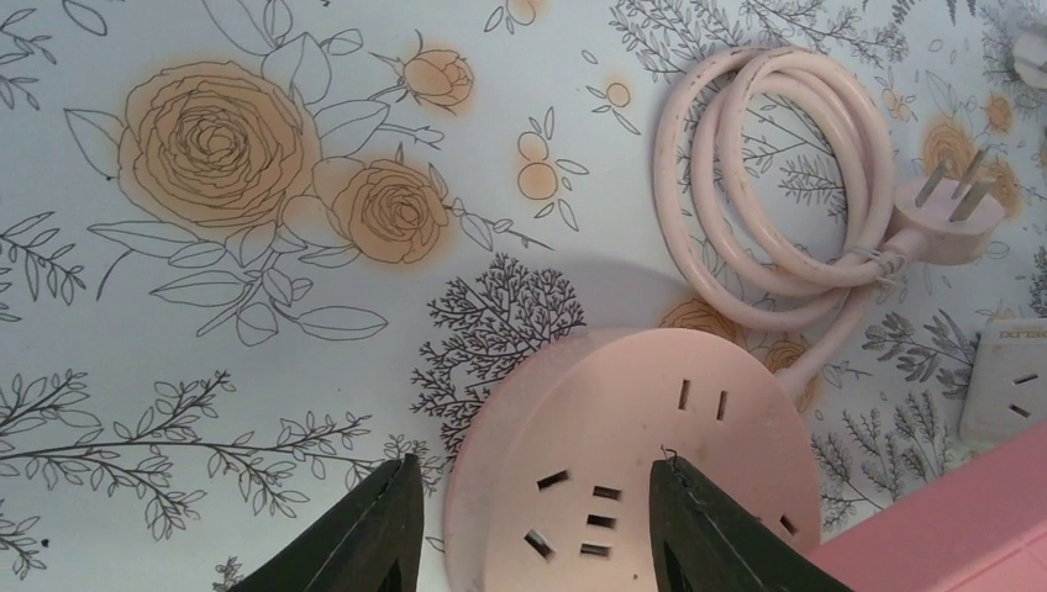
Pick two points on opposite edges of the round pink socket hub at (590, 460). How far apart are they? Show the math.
True size ≈ 9.4 cm
Endpoints: (457, 460), (814, 460)
Size in the image = 814 - 457 = 357 px
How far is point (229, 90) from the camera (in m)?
0.123
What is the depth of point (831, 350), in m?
0.185
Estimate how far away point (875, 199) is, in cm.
20.0
